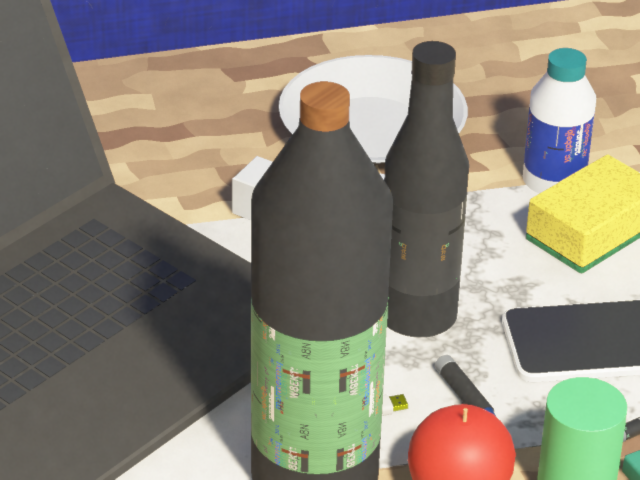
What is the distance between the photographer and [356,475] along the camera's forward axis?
1.42 m

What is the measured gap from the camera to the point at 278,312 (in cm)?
132.7

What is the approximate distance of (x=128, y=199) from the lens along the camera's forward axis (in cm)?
167.9

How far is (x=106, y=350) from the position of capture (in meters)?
1.54

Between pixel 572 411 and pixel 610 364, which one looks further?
pixel 610 364

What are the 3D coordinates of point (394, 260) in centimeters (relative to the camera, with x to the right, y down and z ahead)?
(5.4, 1.5, 153.8)

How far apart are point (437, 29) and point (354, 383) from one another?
0.62m

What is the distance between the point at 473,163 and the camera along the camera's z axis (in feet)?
5.74

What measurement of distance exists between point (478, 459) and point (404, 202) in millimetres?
206

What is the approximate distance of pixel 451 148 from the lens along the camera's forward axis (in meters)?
1.49

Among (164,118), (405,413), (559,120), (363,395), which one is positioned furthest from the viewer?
(164,118)

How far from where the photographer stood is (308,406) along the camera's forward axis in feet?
4.48

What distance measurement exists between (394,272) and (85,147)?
0.29 metres

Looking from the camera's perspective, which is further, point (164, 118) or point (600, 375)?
point (164, 118)

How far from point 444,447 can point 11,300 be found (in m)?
0.37

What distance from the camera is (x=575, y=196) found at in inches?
64.82

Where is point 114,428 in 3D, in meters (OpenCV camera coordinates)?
(-0.142, 0.130, 1.472)
